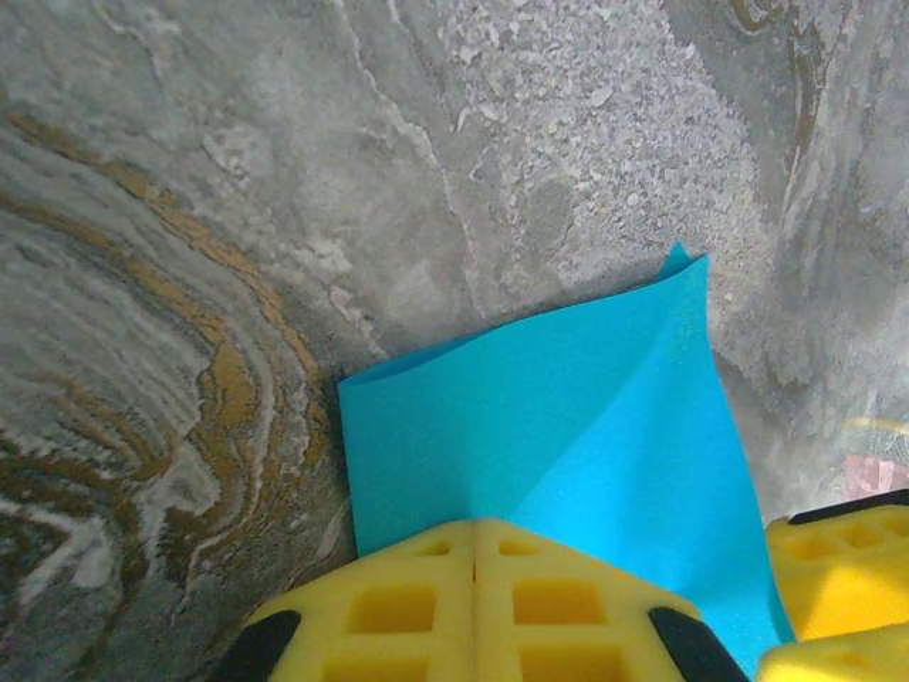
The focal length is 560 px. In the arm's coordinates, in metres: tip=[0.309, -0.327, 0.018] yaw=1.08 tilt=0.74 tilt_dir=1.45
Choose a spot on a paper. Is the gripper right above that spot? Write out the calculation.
Paper: at (568, 426)
Spot straight below the gripper: (461, 546)
Offset right in the picture ~ 0.023 m
Offset up in the picture ~ 0.017 m
Picture right, in the arm's axes = (cos(yaw), sin(yaw)) = (cos(1.08), sin(1.08)) = (0.471, 0.882)
Picture up, in the arm's axes = (-sin(yaw), cos(yaw)) = (-0.882, 0.471)
Move = offset right * picture right + offset up * picture up = 0.023 * (0.471, 0.882) + 0.017 * (-0.882, 0.471) = (-0.004, 0.028) m
Goal = tip + move = (0.309, -0.327) + (-0.004, 0.028) = (0.305, -0.299) m
Distance to move = sqrt((-0.004)**2 + 0.028**2) = 0.028 m
Lined up (within 0.02 m)? 0.028 >= 0.02, so no
